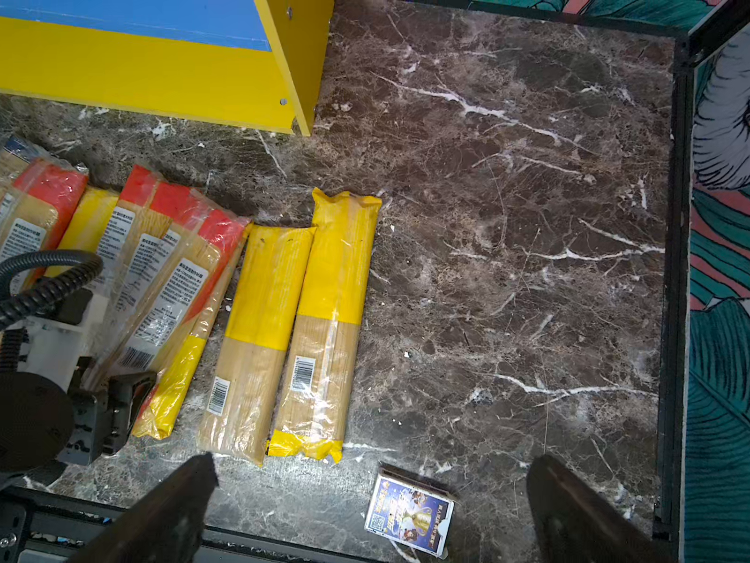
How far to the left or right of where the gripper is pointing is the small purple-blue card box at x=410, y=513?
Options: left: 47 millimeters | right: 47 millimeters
right: 47 millimeters
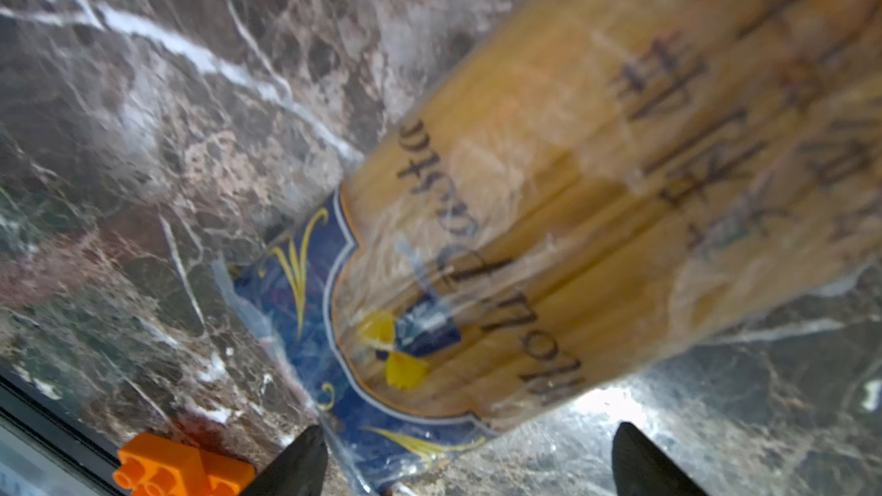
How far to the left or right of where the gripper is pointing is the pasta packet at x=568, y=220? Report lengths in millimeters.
right: 17 millimeters
